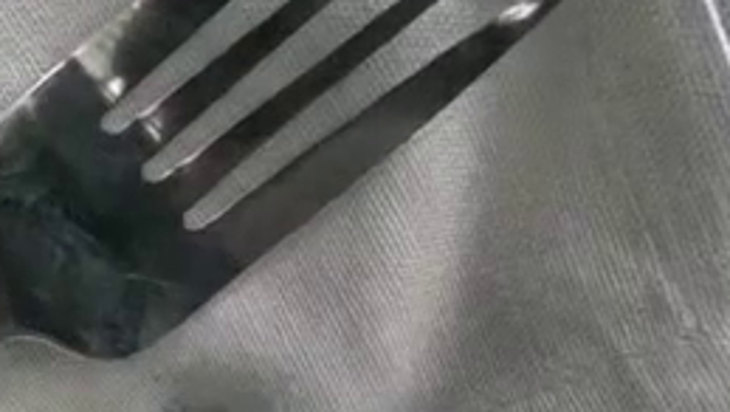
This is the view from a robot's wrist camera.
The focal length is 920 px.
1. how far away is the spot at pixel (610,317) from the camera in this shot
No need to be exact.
Somewhere near 12 cm.
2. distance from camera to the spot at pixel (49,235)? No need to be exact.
Depth: 11 cm.
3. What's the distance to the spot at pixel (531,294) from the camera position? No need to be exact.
12 cm from the camera.
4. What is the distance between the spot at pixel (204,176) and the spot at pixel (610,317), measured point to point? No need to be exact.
Roughly 5 cm.
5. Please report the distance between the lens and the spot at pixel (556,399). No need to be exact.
Its depth is about 12 cm.
